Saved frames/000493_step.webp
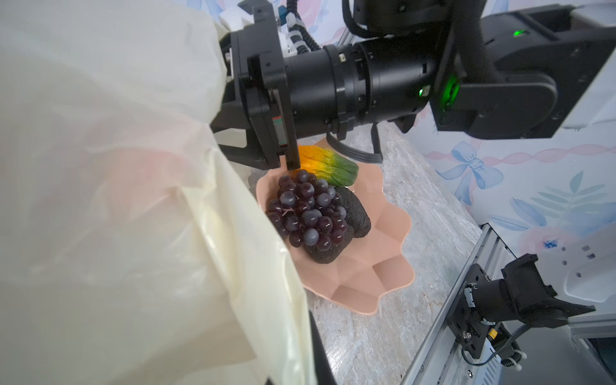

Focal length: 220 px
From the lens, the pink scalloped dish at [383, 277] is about 30.0 cm away.
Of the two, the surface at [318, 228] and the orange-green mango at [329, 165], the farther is the orange-green mango at [329, 165].
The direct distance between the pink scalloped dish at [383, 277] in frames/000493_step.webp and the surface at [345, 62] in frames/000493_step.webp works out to 26.1 cm.
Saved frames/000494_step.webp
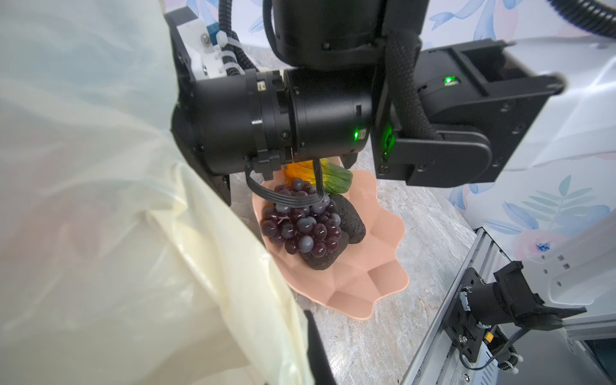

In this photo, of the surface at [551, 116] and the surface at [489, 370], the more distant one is the surface at [489, 370].
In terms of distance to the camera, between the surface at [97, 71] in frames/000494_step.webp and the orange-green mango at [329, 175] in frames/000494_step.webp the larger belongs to the orange-green mango at [329, 175] in frames/000494_step.webp.
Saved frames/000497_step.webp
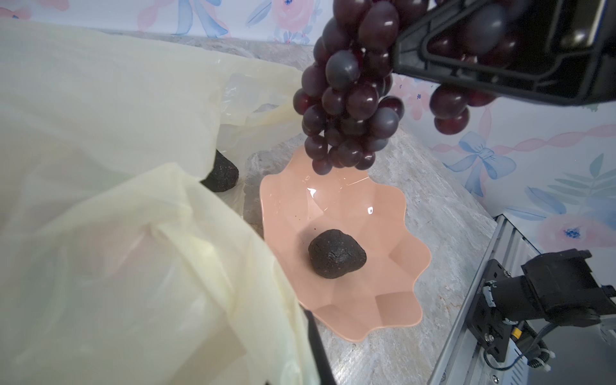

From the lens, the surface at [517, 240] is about 56.4 cm away.
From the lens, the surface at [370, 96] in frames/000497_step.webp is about 12.1 cm away.
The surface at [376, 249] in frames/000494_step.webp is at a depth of 35.7 cm.
